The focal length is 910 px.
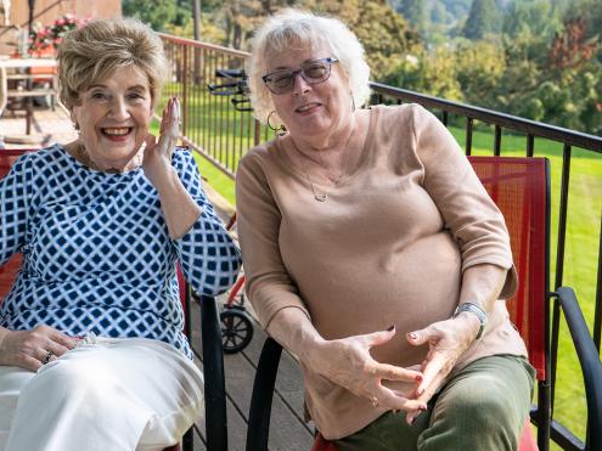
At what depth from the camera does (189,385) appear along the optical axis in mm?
1830

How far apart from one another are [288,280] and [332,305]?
0.41 ft

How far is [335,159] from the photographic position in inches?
76.9

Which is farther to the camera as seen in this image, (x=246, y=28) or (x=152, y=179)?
(x=246, y=28)

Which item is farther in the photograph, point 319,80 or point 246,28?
point 246,28

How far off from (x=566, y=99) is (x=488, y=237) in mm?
15474

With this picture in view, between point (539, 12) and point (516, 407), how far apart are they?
20.7 metres

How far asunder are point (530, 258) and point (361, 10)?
19849mm

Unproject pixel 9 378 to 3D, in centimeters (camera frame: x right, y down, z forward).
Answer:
(-55, 29, 173)

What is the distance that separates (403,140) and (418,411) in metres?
0.60

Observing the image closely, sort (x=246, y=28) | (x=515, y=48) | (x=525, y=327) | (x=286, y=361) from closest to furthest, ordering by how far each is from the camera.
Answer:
1. (x=525, y=327)
2. (x=286, y=361)
3. (x=515, y=48)
4. (x=246, y=28)

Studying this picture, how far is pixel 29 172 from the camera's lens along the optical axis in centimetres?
193

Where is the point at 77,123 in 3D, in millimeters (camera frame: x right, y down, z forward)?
(-481, -219, 1953)

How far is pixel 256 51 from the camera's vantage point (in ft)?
6.46

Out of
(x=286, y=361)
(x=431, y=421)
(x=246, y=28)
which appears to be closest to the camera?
(x=431, y=421)

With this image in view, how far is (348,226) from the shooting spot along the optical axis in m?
1.82

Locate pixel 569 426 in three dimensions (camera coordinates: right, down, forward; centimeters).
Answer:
(137, 102, 465)

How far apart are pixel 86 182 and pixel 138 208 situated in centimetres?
13

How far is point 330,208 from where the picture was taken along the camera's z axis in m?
1.86

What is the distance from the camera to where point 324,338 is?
71.3 inches

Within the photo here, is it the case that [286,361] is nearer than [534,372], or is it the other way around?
[534,372]

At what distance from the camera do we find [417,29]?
879 inches

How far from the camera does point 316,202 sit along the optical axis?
1870mm
